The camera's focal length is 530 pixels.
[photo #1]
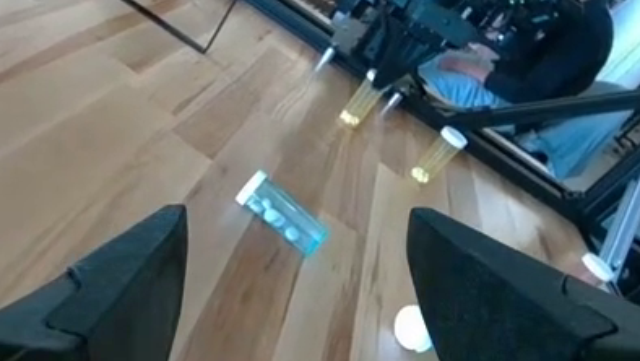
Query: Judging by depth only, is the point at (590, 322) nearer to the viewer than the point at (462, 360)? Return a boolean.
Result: true
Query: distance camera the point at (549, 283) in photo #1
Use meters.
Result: 0.077 metres
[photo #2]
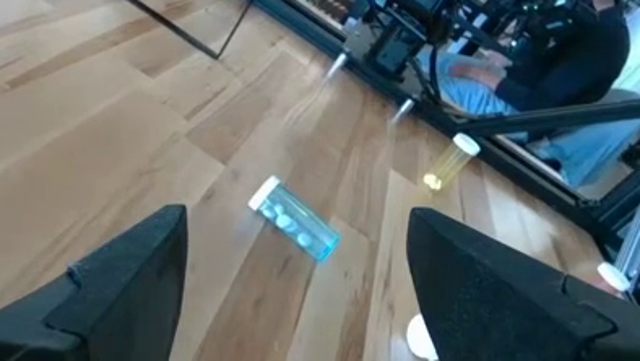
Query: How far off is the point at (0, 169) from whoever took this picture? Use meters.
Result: 0.258 metres
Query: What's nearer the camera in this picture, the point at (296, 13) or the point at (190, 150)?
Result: the point at (190, 150)
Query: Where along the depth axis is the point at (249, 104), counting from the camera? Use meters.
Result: 0.475 metres
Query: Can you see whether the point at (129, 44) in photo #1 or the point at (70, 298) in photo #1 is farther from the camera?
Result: the point at (129, 44) in photo #1
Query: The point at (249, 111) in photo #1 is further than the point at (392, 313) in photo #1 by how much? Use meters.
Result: 0.093 metres
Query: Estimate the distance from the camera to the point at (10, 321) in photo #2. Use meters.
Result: 0.058 metres
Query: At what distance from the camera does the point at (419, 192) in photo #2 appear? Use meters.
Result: 0.545 metres
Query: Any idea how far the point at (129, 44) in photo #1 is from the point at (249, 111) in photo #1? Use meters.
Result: 0.119 metres
